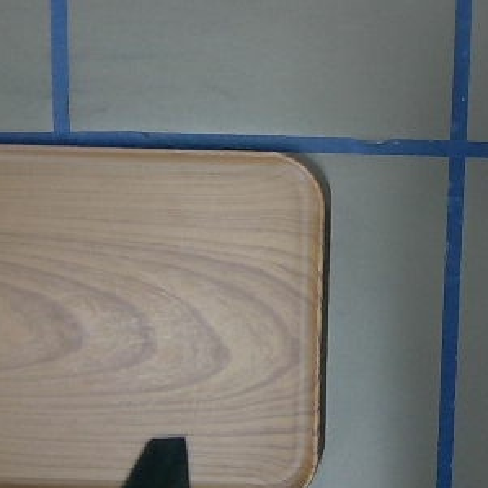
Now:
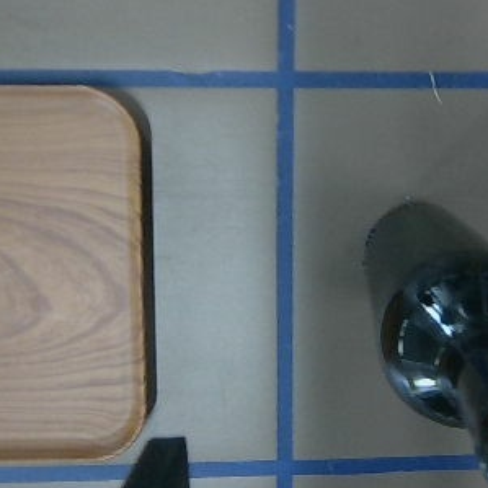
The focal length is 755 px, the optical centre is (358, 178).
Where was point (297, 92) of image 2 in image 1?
[469, 160]
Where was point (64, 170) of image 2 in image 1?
[250, 229]
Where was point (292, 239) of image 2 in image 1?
[458, 299]
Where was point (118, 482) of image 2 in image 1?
out of view
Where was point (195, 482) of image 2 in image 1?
out of view
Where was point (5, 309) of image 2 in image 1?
[188, 357]
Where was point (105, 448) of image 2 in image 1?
out of view
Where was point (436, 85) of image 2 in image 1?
out of view
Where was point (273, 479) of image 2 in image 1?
out of view
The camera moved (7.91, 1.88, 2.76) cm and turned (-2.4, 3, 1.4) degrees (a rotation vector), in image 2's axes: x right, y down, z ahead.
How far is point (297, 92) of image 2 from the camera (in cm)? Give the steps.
Same point in image 1: (469, 160)
Lens distortion: small
With the camera's turn undone = (469, 160) rotated by (2.4, -3, -1.4) degrees = (428, 126)
Parallax in x = 428 − 297 = 131 px
Pixels from centre = 428 − 358 = 70 px
Depth = (focal length × move right − pixels from centre × move ahead) ÷ parallax = (755 × 7.91 − 70 × 2.76) ÷ 131 = (5972.05 − 193.2) ÷ 131 = 5778.85 ÷ 131 = 44.1 cm
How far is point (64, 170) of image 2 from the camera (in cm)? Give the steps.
Same point in image 1: (250, 229)
Lens distortion: small
With the camera's turn undone = (250, 229) rotated by (2.4, -3, -1.4) degrees = (210, 201)
Parallax in x = 210 − 64 = 146 px
Pixels from centre = 210 − 358 = -148 px
Depth = (focal length × move right − pixels from centre × move ahead) ÷ parallax = (755 × 7.91 − (-148) × 2.76) ÷ 146 = (5972.05 − (-408.48)) ÷ 146 = 6380.53 ÷ 146 = 43.7 cm
